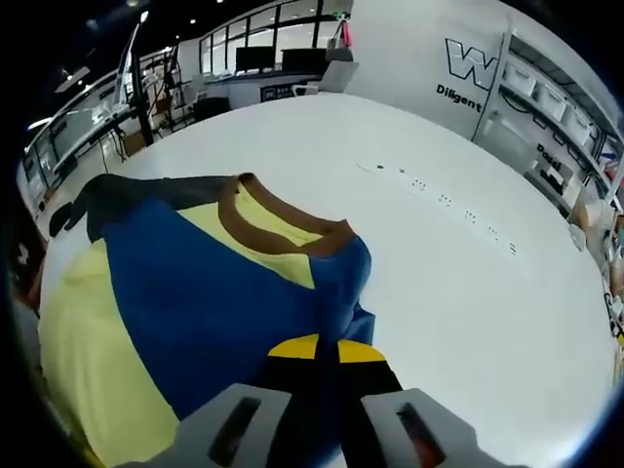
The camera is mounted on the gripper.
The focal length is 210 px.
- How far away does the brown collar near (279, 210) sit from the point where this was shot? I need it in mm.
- 187mm
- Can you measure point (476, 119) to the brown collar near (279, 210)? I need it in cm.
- 245.1cm
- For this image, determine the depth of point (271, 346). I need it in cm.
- 10.5cm
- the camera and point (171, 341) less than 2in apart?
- Nope
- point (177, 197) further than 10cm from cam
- Yep
